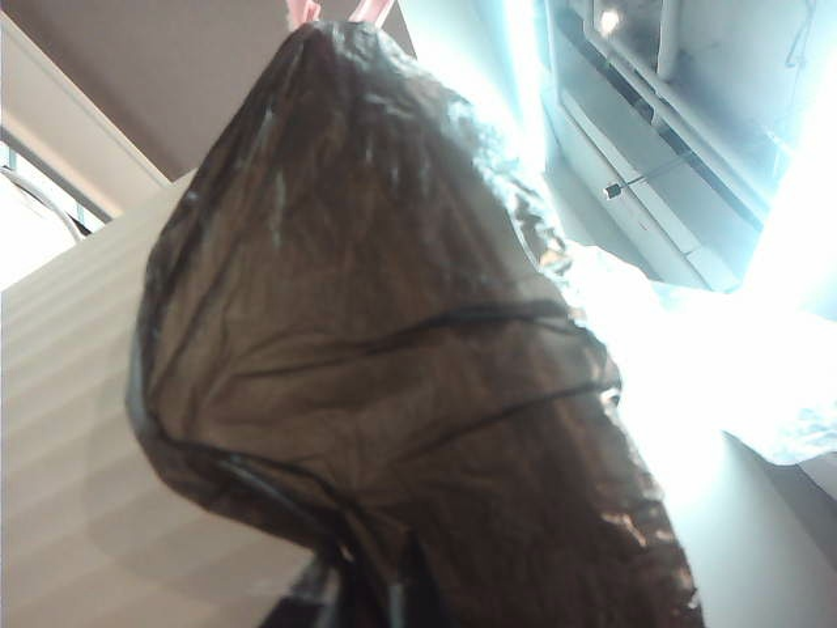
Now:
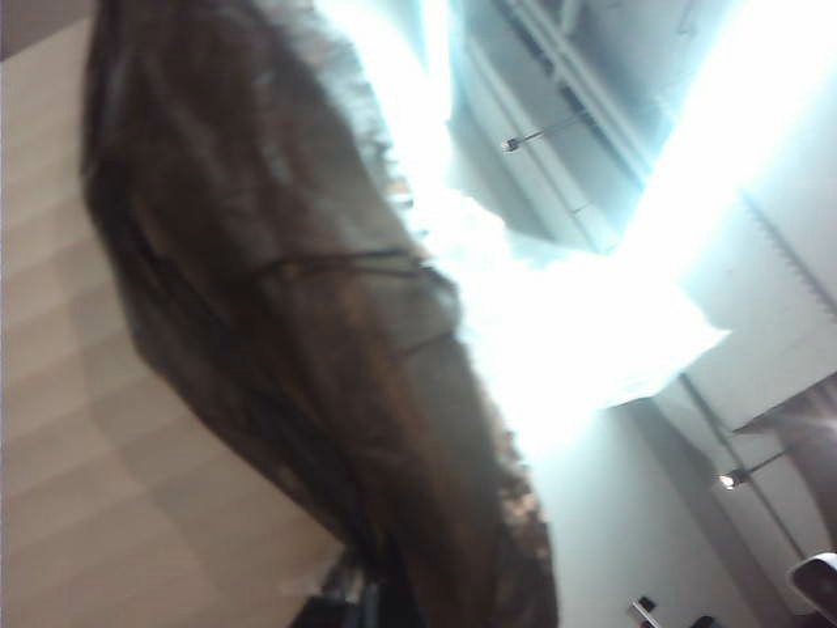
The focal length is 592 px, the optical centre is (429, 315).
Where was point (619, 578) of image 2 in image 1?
out of view
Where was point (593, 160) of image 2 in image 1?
[701, 201]
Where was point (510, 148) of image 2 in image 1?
[612, 194]
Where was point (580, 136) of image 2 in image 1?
[685, 178]
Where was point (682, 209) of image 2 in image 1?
[807, 247]
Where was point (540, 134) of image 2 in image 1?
[643, 178]
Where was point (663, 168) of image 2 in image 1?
[782, 204]
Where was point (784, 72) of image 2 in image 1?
out of view
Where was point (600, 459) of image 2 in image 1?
[733, 522]
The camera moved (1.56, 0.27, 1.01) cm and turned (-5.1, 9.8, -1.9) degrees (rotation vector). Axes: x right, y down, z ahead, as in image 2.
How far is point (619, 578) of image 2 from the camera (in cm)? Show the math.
In image 1: out of view, so can't triangulate
Estimated depth ≈ 438.9 cm
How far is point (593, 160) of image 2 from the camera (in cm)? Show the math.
In image 1: (701, 201)
Lens distortion: small
Without the rotation = (701, 201) rotated by (5.1, -9.8, 1.9) degrees = (595, 161)
Parallax in x = 595 − 593 = 2 px, too small to triangulate
Estimated depth ≈ 478.2 cm
